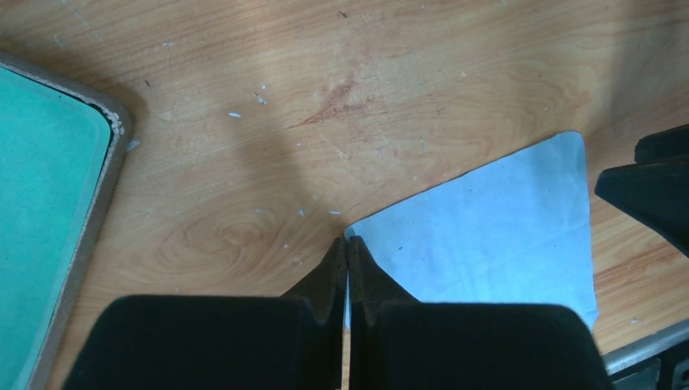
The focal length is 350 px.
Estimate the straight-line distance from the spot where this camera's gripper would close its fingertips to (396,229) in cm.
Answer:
2.3

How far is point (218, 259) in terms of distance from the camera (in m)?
0.143

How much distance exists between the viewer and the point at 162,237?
0.441ft

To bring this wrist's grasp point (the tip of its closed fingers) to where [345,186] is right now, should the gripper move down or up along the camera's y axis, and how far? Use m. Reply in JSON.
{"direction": "up", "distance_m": 0.023}

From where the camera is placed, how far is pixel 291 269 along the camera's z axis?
15.1cm

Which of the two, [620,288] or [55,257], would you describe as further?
[620,288]

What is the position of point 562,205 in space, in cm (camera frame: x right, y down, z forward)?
(10.5, 0.4, 17.2)

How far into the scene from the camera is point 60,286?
11.8 cm

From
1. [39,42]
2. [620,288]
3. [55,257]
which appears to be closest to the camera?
[39,42]

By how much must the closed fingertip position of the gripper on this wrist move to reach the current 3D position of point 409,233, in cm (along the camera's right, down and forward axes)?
(2.7, -0.3, 0.9)

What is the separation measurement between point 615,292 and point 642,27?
144mm

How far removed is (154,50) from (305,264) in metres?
0.097

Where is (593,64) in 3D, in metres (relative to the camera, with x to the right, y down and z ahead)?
(0.104, -0.058, 0.149)

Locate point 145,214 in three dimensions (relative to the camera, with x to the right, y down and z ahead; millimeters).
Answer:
(-77, 6, 130)

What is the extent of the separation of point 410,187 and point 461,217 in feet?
0.100

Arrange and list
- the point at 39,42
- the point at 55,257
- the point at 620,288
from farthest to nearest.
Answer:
the point at 620,288 → the point at 55,257 → the point at 39,42

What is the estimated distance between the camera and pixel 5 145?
0.364 ft

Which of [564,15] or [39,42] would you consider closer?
[39,42]

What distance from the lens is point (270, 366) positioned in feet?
0.098

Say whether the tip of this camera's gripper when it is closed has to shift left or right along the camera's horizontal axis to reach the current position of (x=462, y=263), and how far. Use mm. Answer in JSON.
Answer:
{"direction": "right", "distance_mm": 55}

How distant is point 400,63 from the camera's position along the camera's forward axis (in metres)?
0.131

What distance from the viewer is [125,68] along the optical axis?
11.2 centimetres

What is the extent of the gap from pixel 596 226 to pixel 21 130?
24.8cm

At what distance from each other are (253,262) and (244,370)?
4.80 inches

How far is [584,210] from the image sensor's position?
17.6 cm

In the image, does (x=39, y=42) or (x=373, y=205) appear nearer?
(x=39, y=42)

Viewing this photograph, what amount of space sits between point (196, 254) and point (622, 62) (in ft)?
0.652
